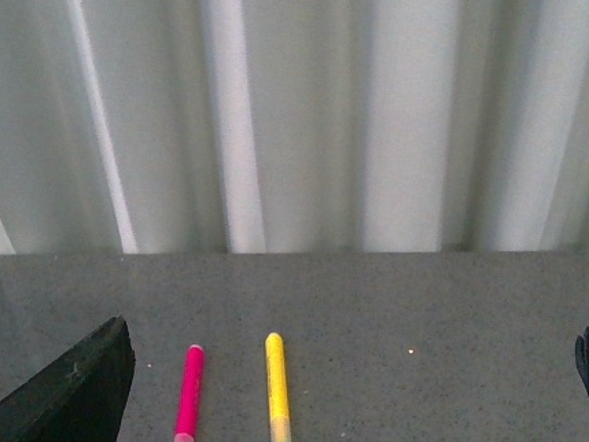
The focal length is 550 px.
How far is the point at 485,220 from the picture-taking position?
2.166 feet

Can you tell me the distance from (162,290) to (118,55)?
0.248 metres

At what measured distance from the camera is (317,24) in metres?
0.539

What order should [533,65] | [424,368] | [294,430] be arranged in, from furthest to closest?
[533,65] → [424,368] → [294,430]

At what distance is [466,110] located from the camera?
0.595m

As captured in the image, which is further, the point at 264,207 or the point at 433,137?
the point at 264,207

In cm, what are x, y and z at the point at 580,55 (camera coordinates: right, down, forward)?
(27.0, -15.6, 50.7)

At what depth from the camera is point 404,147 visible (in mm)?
588

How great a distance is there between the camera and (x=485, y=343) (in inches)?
20.06

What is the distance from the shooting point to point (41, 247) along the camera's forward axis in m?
0.688

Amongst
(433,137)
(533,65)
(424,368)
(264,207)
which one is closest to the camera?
(424,368)

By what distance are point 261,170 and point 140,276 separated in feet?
0.600

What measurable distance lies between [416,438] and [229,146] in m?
0.341

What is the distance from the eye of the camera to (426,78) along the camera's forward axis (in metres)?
0.541

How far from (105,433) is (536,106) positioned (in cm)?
55.1

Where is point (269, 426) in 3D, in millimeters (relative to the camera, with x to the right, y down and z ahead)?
(-20, 163, 435)

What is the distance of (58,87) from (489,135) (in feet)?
1.588

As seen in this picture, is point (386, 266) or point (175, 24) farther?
point (386, 266)

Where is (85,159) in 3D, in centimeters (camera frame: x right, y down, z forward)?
(-24.7, -7.3, 64.8)

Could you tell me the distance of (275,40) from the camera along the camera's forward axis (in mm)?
527

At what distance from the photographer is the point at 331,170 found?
0.639 metres

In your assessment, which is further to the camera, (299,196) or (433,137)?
(299,196)

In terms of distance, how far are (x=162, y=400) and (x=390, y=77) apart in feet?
1.221
